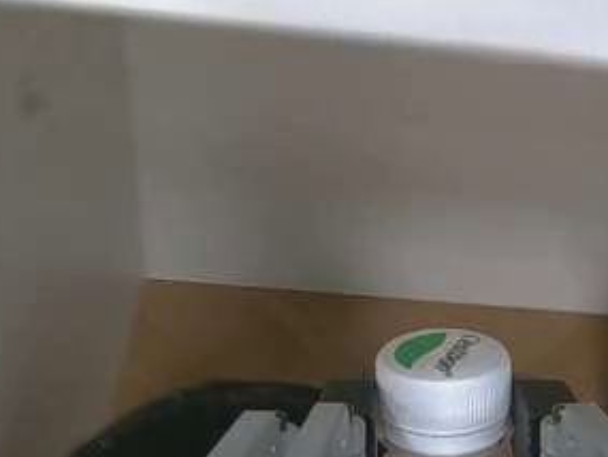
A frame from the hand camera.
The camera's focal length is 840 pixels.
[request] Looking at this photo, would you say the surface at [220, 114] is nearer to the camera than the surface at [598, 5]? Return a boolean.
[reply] false
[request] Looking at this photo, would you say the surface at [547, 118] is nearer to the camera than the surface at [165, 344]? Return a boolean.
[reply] true
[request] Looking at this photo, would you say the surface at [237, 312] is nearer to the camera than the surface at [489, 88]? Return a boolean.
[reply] false
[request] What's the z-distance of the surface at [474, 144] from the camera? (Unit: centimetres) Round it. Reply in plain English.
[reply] It's 71 cm away.
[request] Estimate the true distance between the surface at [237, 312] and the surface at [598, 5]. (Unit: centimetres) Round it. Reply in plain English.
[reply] approx 75 cm
